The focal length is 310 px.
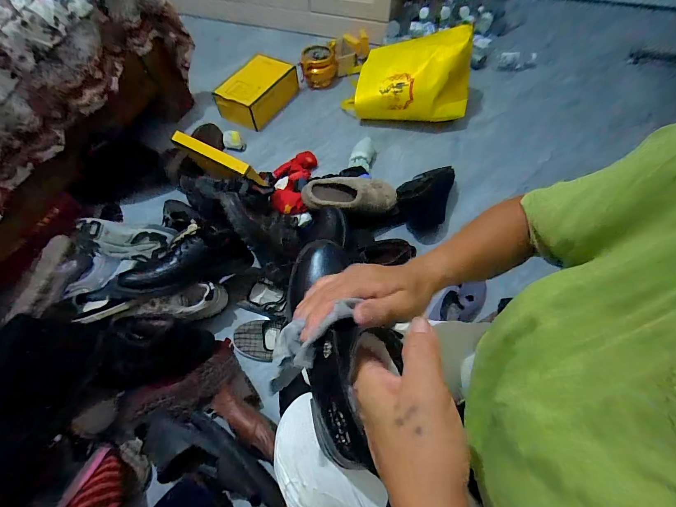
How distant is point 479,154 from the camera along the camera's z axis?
1.053 metres

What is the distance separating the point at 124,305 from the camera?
66.5 cm

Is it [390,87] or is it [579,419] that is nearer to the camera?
[579,419]

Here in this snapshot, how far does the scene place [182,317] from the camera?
27.72 inches

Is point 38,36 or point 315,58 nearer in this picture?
point 38,36

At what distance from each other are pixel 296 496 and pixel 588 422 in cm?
28.4

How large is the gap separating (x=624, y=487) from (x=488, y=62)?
1.466 meters

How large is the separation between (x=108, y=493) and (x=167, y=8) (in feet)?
3.931

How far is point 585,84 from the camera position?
1.223m

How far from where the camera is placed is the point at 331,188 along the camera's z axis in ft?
2.765

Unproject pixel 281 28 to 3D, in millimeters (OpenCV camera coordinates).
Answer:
(-278, -1108, 1510)

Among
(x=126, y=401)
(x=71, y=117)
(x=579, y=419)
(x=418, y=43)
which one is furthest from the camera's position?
(x=418, y=43)

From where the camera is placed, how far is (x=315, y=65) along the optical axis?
3.726 ft

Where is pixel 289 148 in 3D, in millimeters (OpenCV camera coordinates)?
(-173, -372, 1091)

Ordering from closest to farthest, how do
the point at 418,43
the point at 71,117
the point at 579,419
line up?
the point at 579,419
the point at 71,117
the point at 418,43

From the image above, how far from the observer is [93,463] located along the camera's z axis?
22.67 inches

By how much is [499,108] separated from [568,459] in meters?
1.235

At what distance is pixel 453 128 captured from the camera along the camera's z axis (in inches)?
42.57

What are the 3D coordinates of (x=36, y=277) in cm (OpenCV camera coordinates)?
(-75.7, 6.1, 77.0)

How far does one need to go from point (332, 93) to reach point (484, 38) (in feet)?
2.257

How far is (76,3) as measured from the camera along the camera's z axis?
77.7 cm

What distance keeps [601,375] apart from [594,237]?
0.130 metres

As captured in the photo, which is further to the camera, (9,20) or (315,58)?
(315,58)
